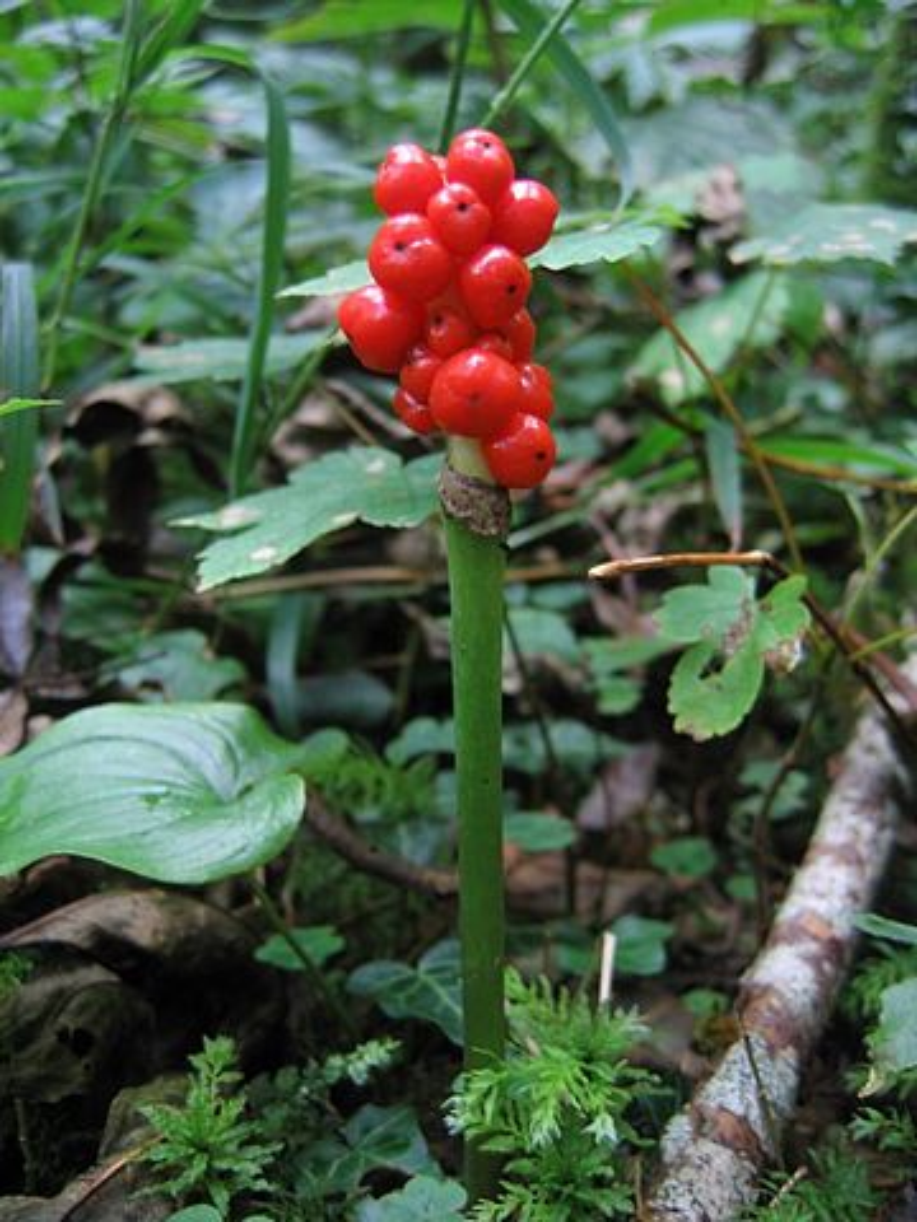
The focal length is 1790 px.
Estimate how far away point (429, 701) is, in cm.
61.6
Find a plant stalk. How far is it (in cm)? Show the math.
Pixel: (477, 803)
Edges: (482, 482), (487, 1195)
Size in the image = √((487 − 482)² + (1195 − 482)²) = 713 px
Real size ≈ 14.8 cm
Distance = focal length × real size / size in the image = 1790 × 14.8 / 713 = 37.2 cm
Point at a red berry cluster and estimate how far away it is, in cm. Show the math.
Pixel: (459, 301)
Edges: (434, 156), (497, 482)
Size in the image = √((497 − 434)² + (482 − 156)²) = 332 px
Real size ≈ 6.6 cm
Distance = focal length × real size / size in the image = 1790 × 6.6 / 332 = 35.6 cm
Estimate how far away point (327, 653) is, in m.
0.619
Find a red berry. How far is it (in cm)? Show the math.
Pixel: (475, 393)
Edges: (441, 426), (510, 365)
Size in the image = √((510 − 441)² + (426 − 365)²) = 92 px
Real size ≈ 1.8 cm
Distance = focal length × real size / size in the image = 1790 × 1.8 / 92 = 35.0 cm
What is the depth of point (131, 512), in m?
0.590
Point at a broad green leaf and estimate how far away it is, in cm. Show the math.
Pixel: (314, 510)
Edges: (199, 556), (439, 464)
Size in the image = √((439 − 199)² + (556 − 464)²) = 257 px
Real size ≈ 6.4 cm
Distance = focal length × real size / size in the image = 1790 × 6.4 / 257 = 44.6 cm
